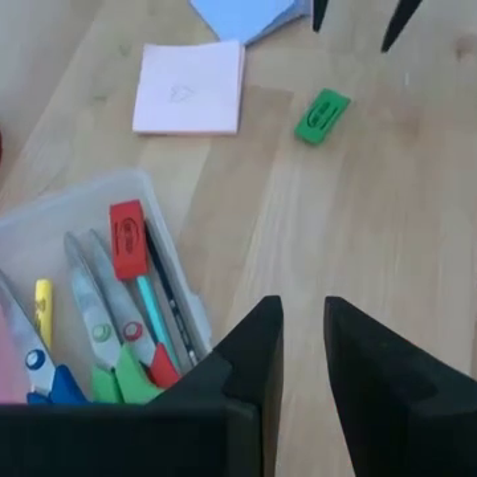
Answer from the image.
A hand reaching in from which edge of the photo is more likely to knock the red eraser seen at (x=125, y=212), left or right?
Answer: Left.
Which half of the picture (right or left) would you mask so that the green eraser seen at (x=329, y=106) stays visible?
Answer: Left.
Turning the photo upside down by spinning it 180 degrees, on which side would the red eraser seen at (x=125, y=212) appear, left or right?
Answer: Right.
In standard pixel coordinates, does the blue scissors seen at (x=54, y=390) have a larger x-coordinate than the green eraser seen at (x=329, y=106)?
Answer: No.
With columns numbered from the right edge, is the column shift that would bring the blue scissors seen at (x=54, y=390) to the centre negative or positive?
Answer: Negative.
